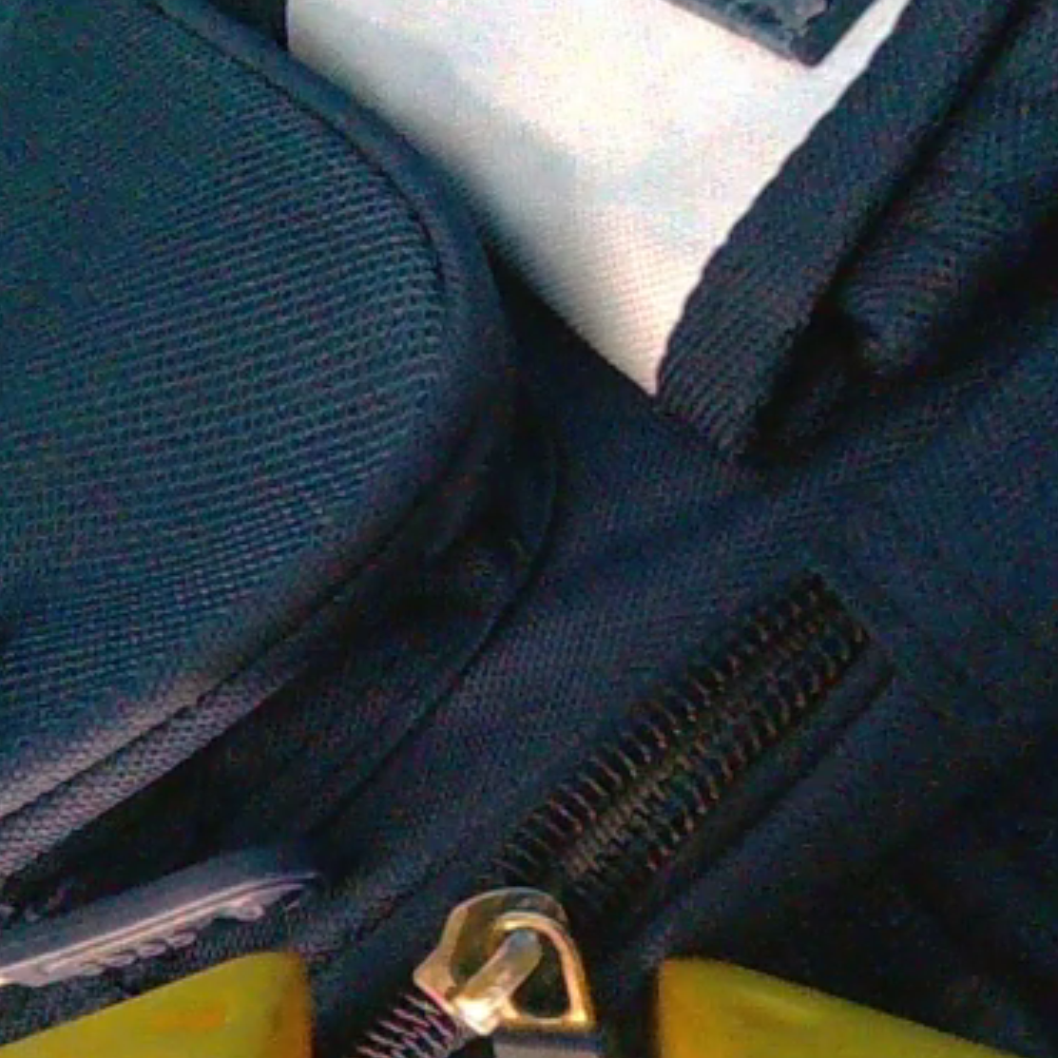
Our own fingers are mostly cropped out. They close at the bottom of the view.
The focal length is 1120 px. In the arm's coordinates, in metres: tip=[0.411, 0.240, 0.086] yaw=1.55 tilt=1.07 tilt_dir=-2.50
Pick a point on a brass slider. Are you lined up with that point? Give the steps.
Brass slider: at (506, 959)
Going straight down, the gripper lands at: (479, 1013)
Gap right in the picture ≈ 0.011 m
Gap up in the picture ≈ 0.004 m
Picture right, in the arm's axes = (cos(yaw), sin(yaw)) = (cos(1.55), sin(1.55)) = (0.021, 1.000)
Picture up, in the arm's axes = (-sin(yaw), cos(yaw)) = (-1.000, 0.021)
Move = gap right * picture right + gap up * picture up = 0.011 * (0.021, 1.000) + 0.004 * (-1.000, 0.021) = (-0.004, 0.011) m
Goal = tip + move = (0.411, 0.240) + (-0.004, 0.011) = (0.407, 0.251) m
Length of the move = sqrt((-0.004)^2 + 0.011^2) = 0.012 m
Lined up (within 0.02 m)? 0.012 < 0.02, so yes
